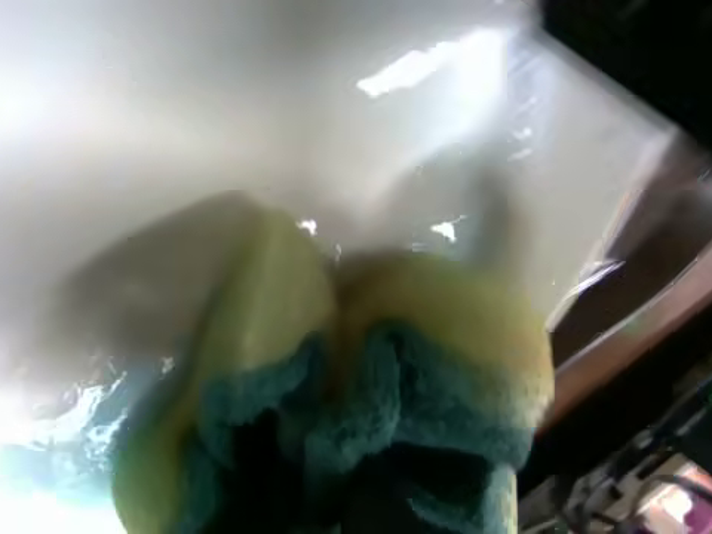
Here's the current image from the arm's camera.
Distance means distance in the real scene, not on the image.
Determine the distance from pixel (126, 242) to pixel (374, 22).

4.5 cm

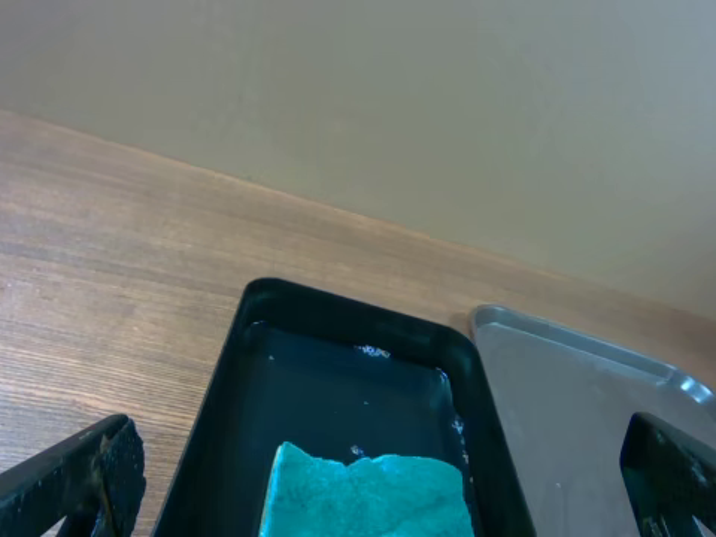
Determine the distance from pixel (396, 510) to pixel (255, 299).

18.0 cm

